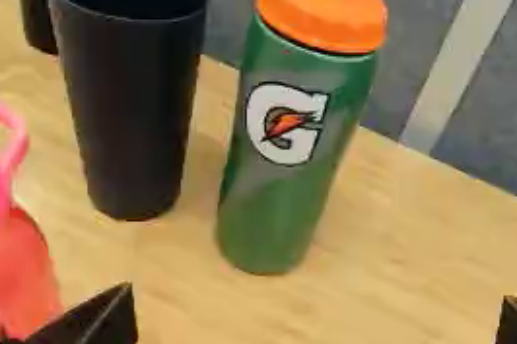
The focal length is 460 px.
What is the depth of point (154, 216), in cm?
37.7
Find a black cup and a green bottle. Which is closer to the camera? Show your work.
Black cup: at (144, 80), depth ≈ 27.8 cm
Green bottle: at (317, 28), depth ≈ 23.3 cm
Comparison: 23.3 < 27.8
Answer: green bottle
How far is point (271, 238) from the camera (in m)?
0.336
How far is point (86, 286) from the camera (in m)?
0.323
